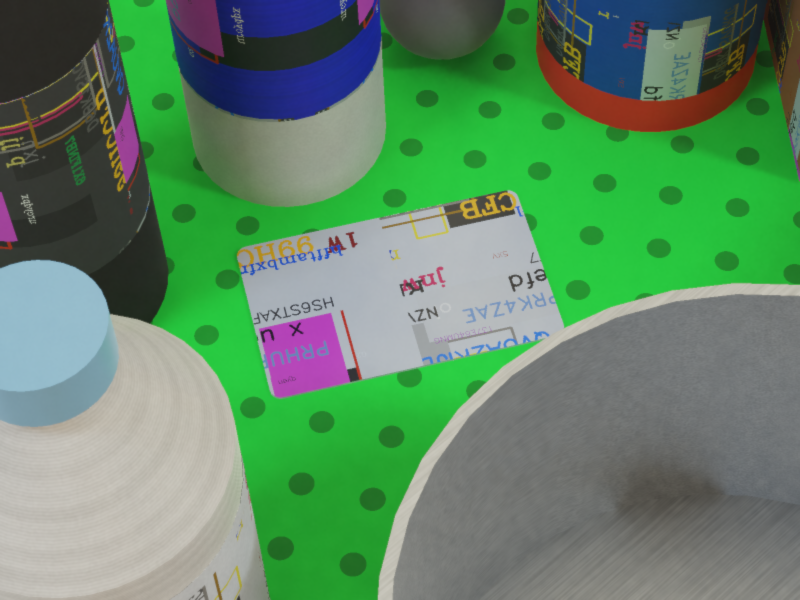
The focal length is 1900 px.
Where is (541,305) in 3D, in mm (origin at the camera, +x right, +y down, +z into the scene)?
(41, 2, 548)

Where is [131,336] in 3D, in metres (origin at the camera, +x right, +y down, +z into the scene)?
(-0.056, 0.008, 0.393)

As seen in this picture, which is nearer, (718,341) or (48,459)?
(48,459)

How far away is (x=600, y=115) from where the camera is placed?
584 mm

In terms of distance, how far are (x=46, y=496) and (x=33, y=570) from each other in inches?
0.67

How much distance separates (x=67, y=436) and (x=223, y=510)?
43 millimetres

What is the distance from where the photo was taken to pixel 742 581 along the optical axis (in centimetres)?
49.4

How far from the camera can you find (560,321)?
545 millimetres

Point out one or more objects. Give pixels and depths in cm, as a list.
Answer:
- card (396, 293): 55.2 cm

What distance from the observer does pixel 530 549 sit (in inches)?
19.66

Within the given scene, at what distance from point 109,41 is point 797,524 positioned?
0.218 m

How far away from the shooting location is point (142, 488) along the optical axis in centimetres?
38.0

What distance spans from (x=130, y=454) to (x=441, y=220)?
208 millimetres

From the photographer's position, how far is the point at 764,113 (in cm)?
58.7

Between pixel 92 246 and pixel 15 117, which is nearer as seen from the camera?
pixel 15 117

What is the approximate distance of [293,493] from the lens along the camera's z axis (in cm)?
51.7

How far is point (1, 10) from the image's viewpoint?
42.7cm

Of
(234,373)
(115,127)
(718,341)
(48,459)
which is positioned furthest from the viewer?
(234,373)
